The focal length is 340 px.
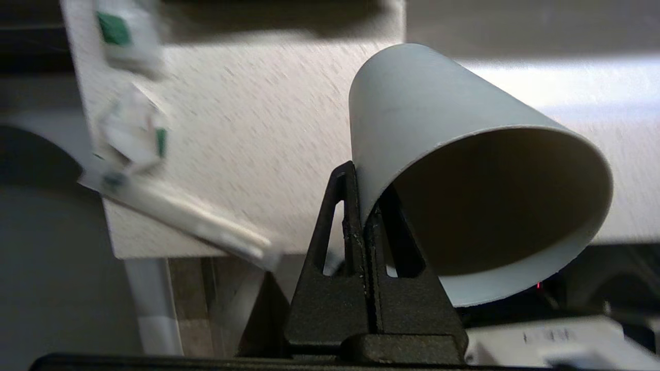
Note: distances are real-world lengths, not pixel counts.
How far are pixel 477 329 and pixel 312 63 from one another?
0.387 metres

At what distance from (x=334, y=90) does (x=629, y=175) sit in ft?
1.056

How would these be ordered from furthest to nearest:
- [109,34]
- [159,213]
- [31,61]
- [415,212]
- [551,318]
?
[31,61] → [551,318] → [159,213] → [109,34] → [415,212]

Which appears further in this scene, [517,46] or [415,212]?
[517,46]

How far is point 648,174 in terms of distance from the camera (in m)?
0.345

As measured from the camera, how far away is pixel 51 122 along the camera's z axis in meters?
0.571

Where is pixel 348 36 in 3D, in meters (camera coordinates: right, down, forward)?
(0.019, -0.146, 0.320)

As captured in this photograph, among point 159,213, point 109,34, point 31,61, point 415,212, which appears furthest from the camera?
point 31,61

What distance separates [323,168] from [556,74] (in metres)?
0.363

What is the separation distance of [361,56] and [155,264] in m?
0.564

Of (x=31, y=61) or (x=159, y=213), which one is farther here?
(x=31, y=61)

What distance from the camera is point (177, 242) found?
0.368 m

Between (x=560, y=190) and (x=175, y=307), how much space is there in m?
0.734

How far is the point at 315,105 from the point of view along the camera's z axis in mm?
333

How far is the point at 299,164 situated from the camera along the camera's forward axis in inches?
13.61

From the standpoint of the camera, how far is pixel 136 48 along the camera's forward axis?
0.984 feet

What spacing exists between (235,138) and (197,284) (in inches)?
17.85

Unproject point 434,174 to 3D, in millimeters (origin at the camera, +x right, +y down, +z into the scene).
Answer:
(55, -7, 174)

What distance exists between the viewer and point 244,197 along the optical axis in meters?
0.355

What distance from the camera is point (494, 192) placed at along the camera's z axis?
152 millimetres

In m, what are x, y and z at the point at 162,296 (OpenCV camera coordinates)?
(-0.334, 0.216, 0.668)

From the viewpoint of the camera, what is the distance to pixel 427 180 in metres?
0.174
